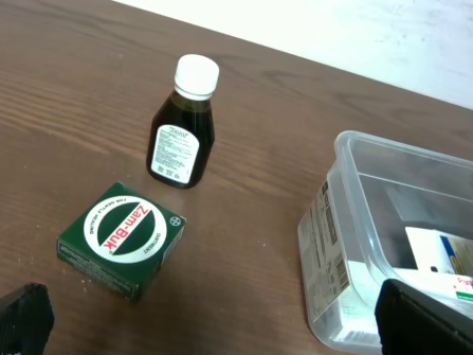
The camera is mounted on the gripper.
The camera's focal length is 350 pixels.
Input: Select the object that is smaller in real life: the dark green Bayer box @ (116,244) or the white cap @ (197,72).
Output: white cap
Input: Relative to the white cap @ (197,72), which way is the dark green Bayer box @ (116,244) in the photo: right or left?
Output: left
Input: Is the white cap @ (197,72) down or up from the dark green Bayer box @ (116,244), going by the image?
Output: up
